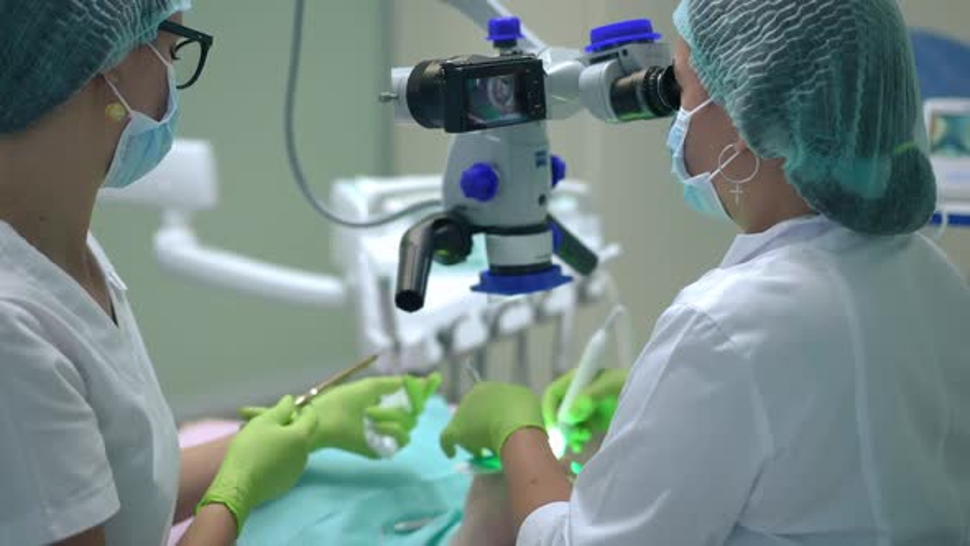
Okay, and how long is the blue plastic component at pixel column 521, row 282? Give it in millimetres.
97 millimetres
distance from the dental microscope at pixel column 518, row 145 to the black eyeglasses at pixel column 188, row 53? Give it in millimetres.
324 millimetres
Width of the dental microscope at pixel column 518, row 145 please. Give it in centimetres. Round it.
32 centimetres
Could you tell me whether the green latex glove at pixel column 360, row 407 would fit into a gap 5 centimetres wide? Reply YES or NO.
NO
